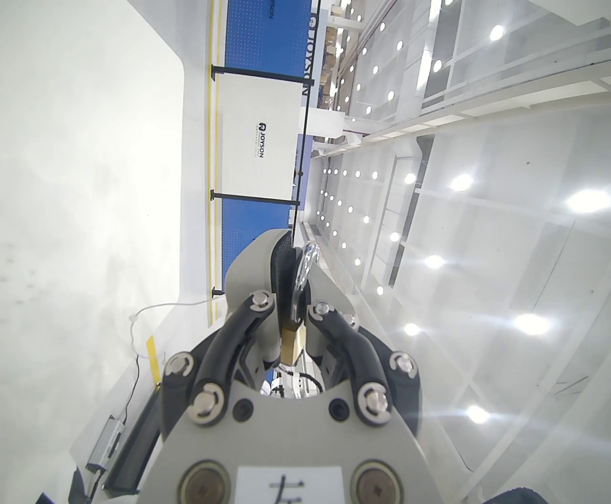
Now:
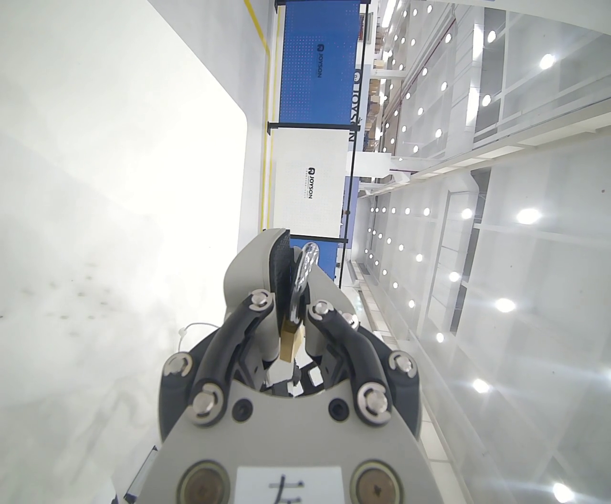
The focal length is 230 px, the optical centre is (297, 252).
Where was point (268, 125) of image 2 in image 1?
[212, 68]
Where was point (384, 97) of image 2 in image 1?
[341, 49]
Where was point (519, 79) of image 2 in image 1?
[469, 47]
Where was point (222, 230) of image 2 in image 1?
[162, 195]
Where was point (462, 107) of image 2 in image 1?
[414, 70]
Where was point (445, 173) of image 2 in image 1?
[393, 137]
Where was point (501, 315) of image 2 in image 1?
[432, 270]
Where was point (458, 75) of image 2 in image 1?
[413, 35]
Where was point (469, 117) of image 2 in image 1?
[420, 82]
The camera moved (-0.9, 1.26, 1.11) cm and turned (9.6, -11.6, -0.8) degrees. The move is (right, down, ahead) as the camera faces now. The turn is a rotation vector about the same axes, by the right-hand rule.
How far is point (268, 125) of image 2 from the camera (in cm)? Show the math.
In image 1: (212, 68)
Lens distortion: too large to triangulate
Depth ≈ 282.1 cm
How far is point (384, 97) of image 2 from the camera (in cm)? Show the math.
In image 1: (341, 49)
Lens distortion: too large to triangulate
Depth ≈ 839.0 cm
